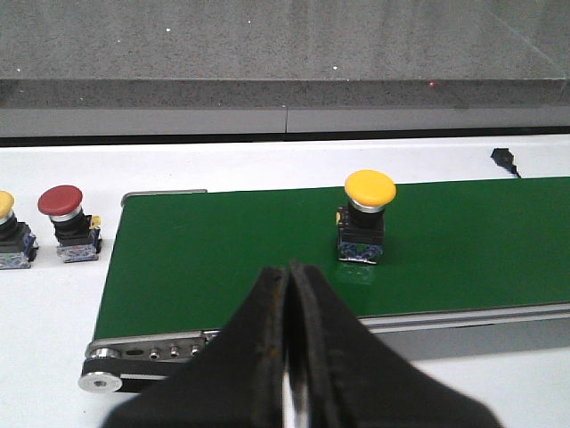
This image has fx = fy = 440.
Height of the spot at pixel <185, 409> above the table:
29.4 cm
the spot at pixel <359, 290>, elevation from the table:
6.8 cm
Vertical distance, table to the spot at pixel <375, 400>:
29.3 cm
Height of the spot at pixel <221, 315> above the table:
6.9 cm
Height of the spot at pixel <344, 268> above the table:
6.8 cm
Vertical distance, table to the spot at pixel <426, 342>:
0.0 cm
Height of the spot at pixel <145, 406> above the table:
29.3 cm
